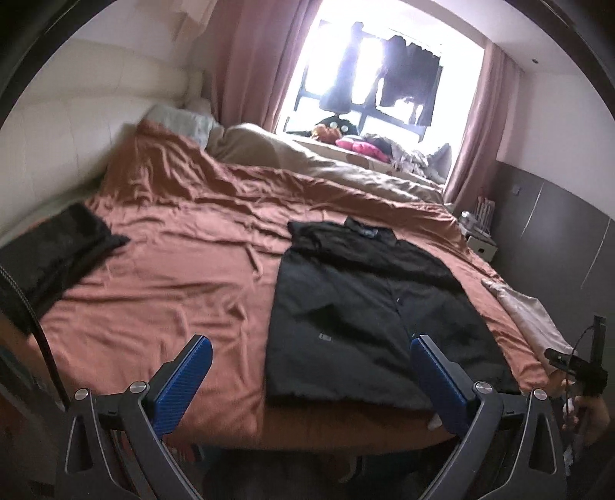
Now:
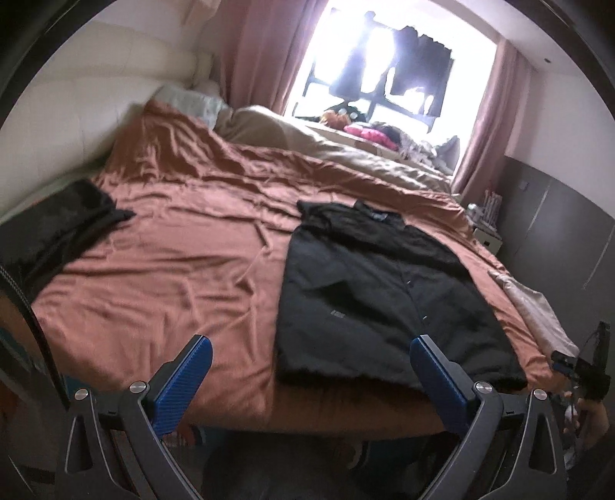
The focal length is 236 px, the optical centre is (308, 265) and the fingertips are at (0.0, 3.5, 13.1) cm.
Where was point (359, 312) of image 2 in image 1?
[347, 335]
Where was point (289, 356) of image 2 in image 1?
[277, 381]
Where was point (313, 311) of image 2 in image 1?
[302, 336]
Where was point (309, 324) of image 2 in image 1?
[298, 348]
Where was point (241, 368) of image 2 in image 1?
[233, 392]
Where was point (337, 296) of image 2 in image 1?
[326, 320]
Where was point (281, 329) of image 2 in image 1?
[270, 354]
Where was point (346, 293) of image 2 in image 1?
[334, 316]
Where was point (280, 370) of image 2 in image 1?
[268, 395]
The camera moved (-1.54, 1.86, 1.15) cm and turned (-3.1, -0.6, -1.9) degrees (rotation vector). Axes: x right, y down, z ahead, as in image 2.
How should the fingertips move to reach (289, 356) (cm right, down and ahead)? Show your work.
In image 1: (277, 381)
Lens distortion: too large to triangulate
Estimated depth ≈ 22.2 cm
Right of the camera ≈ -1.9 cm
Down from the camera ≈ 9.0 cm
From the fingertips = (right, down, depth) - fingertips = (-1.9, 9.0, 22.2) - (0.0, 3.5, 13.1) = (-1.9, 5.5, 9.1) cm
Would the fingertips close on that exact spot? no
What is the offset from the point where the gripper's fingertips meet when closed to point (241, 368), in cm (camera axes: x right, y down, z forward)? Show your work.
In image 1: (233, 392)
Lens distortion: too large to triangulate
Estimated depth ≈ 22.3 cm
Right of the camera ≈ -7.0 cm
Down from the camera ≈ 10.8 cm
From the fingertips = (right, down, depth) - fingertips = (-7.0, 10.8, 22.3) - (0.0, 3.5, 13.1) = (-7.0, 7.3, 9.2) cm
Would the fingertips close on that exact spot? no
